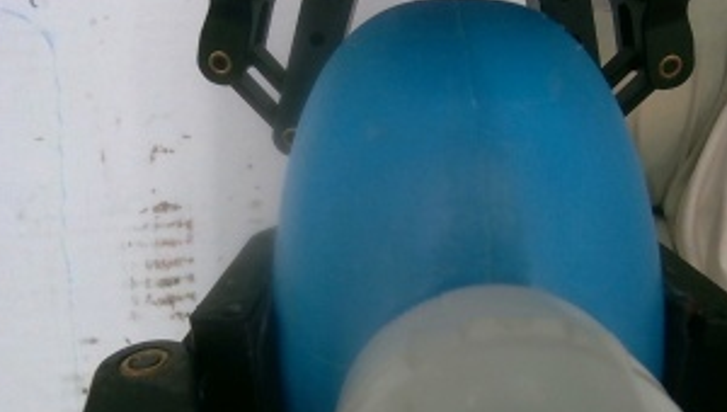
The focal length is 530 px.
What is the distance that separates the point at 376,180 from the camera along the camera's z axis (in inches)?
2.89

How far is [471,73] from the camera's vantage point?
76mm

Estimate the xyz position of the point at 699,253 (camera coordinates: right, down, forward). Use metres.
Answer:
(0.263, 0.037, 0.392)

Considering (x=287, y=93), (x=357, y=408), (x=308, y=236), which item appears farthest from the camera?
(x=287, y=93)

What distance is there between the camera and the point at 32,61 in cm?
33.0

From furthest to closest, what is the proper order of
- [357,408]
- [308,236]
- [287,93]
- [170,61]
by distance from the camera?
[170,61] > [287,93] > [308,236] > [357,408]

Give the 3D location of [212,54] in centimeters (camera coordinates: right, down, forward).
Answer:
(-3.2, -3.3, 11.6)

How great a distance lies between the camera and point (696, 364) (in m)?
0.071

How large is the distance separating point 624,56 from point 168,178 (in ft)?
0.904

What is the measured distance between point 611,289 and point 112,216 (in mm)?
319

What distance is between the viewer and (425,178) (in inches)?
2.81

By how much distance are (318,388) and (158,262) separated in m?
0.279

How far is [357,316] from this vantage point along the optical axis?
0.237ft

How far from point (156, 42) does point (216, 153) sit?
7.5 cm

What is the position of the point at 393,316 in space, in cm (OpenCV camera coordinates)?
(0.4, 1.5, 7.0)

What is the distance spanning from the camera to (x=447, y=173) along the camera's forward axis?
0.233ft

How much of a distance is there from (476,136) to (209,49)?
70 mm

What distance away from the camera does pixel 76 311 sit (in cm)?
33.2

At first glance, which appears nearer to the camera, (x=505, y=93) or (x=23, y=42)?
(x=505, y=93)

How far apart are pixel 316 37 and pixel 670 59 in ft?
0.255

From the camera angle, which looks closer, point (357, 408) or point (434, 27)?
point (357, 408)

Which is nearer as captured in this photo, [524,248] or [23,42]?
[524,248]

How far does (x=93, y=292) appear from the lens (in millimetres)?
331
